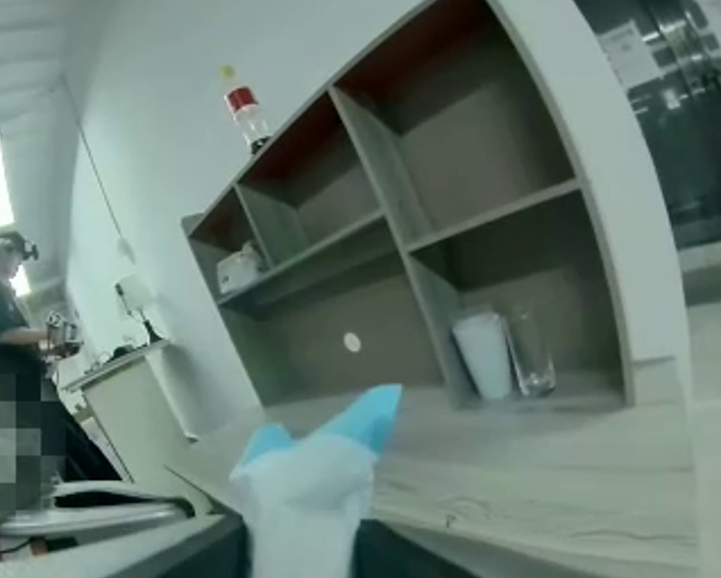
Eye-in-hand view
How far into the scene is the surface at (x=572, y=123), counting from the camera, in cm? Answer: 44
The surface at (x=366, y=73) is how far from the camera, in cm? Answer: 51
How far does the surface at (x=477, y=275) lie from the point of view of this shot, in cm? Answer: 60
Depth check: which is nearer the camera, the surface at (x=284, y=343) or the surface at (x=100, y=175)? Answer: surface at (x=284, y=343)
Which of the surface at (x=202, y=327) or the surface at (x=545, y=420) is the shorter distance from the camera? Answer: surface at (x=545, y=420)
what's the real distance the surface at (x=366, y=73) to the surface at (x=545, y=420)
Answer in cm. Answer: 57
